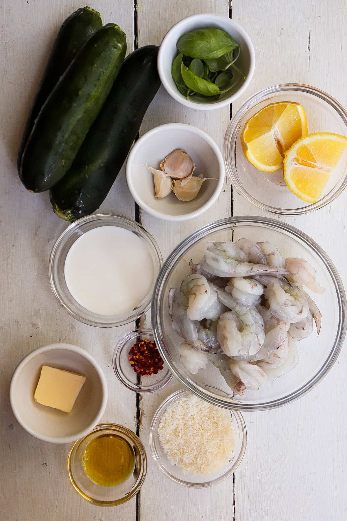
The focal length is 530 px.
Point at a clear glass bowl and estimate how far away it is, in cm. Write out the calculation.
Location: (60, 264)
Opposite edges: (86, 323), (109, 213)
Size in pixels = √((109 − 86)² + (323 − 213)²) = 112 px
Physical size ≈ 11.6 cm
Depth = focal length × physical size ÷ size in pixels = 530 × 11.6 ÷ 112 = 54.9 cm
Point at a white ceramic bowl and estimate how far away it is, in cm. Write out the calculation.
Location: (158, 152)
Opposite edges: (129, 190), (220, 151)
Size in pixels = √((220 − 129)² + (190 − 151)²) = 99 px
Physical size ≈ 9.8 cm
Depth = focal length × physical size ÷ size in pixels = 530 × 9.8 ÷ 99 = 52.5 cm
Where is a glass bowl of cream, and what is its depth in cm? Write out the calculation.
Location: (105, 270)
Opposite edges: (92, 325), (116, 216)
Size in pixels = √((116 − 92)² + (325 − 216)²) = 112 px
Physical size ≈ 11.6 cm
Depth = focal length × physical size ÷ size in pixels = 530 × 11.6 ÷ 112 = 54.9 cm
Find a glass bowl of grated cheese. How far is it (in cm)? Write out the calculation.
Location: (196, 440)
Opposite edges: (154, 414), (238, 465)
Size in pixels = √((238 − 154)² + (465 − 414)²) = 98 px
Physical size ≈ 10.2 cm
Depth = focal length × physical size ÷ size in pixels = 530 × 10.2 ÷ 98 = 55.2 cm
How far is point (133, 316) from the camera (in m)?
0.544
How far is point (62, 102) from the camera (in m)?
0.481
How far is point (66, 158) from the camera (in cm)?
49.2
